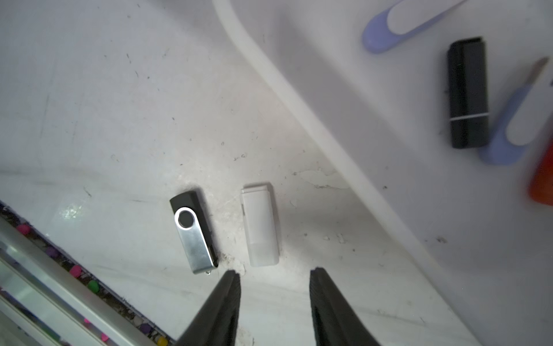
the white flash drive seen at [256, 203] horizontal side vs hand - Left.
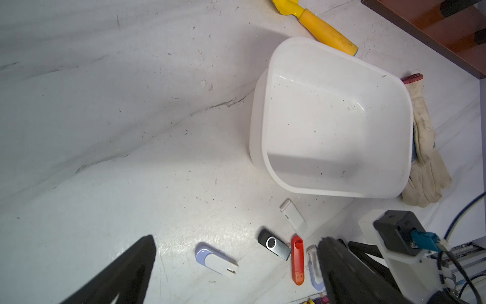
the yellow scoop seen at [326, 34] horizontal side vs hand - Right.
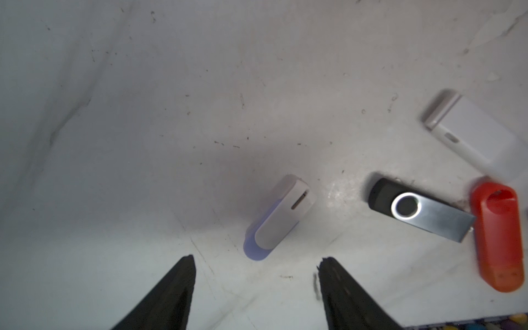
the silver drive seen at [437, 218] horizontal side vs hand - Right.
